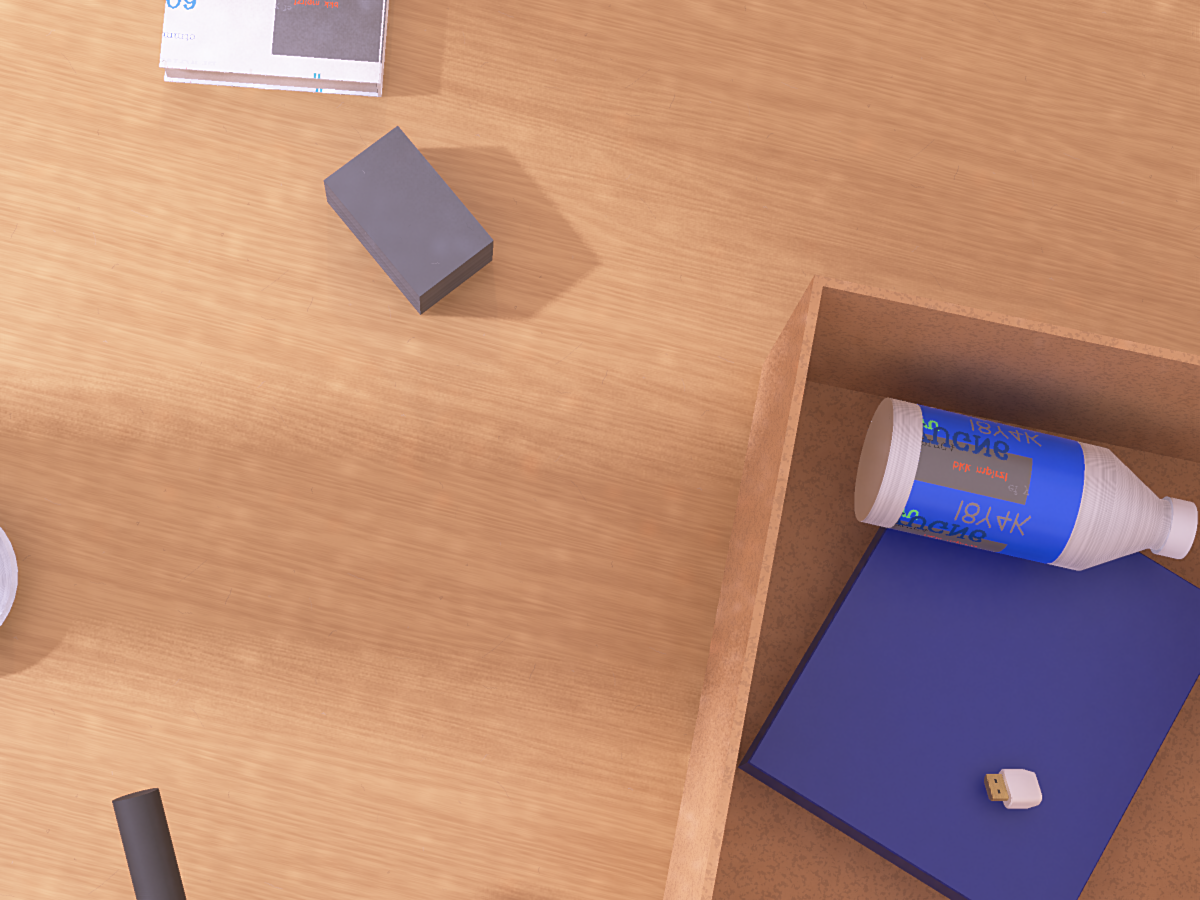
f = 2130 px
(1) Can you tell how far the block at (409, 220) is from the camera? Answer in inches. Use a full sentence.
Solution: The distance from the camera to the block at (409, 220) is 44.5 inches.
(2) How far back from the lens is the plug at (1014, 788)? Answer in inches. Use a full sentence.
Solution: The plug at (1014, 788) is at a depth of 42.1 inches.
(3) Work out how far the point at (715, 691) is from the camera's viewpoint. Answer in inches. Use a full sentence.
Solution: The point at (715, 691) appears at a camera distance of 41.6 inches.
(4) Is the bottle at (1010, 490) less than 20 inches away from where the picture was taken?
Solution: No.
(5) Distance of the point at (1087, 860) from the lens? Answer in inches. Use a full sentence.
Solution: The point at (1087, 860) sits 42.5 inches from the camera.
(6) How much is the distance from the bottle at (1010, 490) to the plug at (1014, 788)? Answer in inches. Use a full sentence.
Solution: The bottle at (1010, 490) and the plug at (1014, 788) are 6.0 inches apart.
